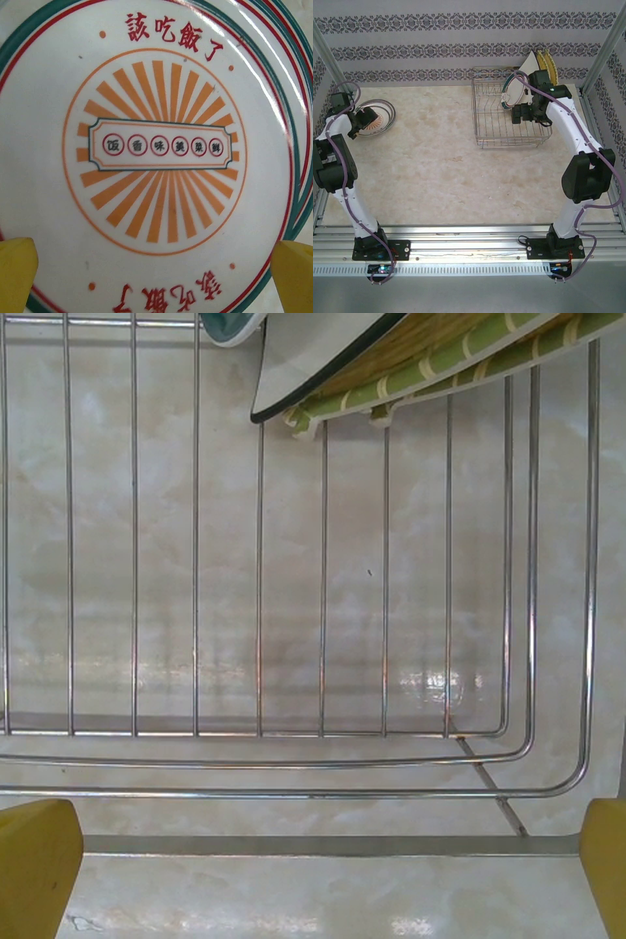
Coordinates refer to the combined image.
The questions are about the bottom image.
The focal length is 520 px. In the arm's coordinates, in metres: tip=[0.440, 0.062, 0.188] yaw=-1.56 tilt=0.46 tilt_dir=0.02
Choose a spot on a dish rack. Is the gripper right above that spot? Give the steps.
Dish rack: pixel (355, 846)
Where the gripper would land: (330, 703)
Gap right in the picture: about 0.008 m
Gap up in the picture: about -0.033 m
Picture right, in the arm's axes = (cos(yaw), sin(yaw)) = (cos(-1.56), sin(-1.56)) = (0.011, -1.000)
Picture up, in the arm's axes = (-sin(yaw), cos(yaw)) = (1.000, 0.011)
Move = gap right * picture right + gap up * picture up = 0.008 * (0.011, -1.000) + (-0.033) * (1.000, 0.011) = (-0.033, -0.008) m
Target = tip + move = (0.440, 0.062) + (-0.033, -0.008) = (0.407, 0.054) m
Length of the move = sqrt((-0.033)^2 + (-0.008)^2) = 0.034 m
Lined up (within 0.02 m)? 0.034 >= 0.02, so no
